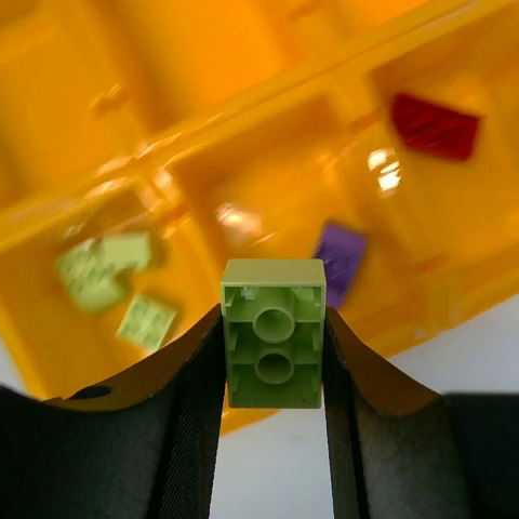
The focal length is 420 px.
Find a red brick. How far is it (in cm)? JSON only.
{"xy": [435, 125], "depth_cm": 28.6}
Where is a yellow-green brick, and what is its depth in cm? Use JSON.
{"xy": [271, 314], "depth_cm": 12.8}
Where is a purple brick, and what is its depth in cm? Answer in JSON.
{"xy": [337, 258], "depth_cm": 28.9}
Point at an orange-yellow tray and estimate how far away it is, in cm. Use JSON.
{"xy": [271, 130], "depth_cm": 25.8}
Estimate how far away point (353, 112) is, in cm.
23.3
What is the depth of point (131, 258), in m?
0.285
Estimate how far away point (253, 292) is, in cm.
12.7
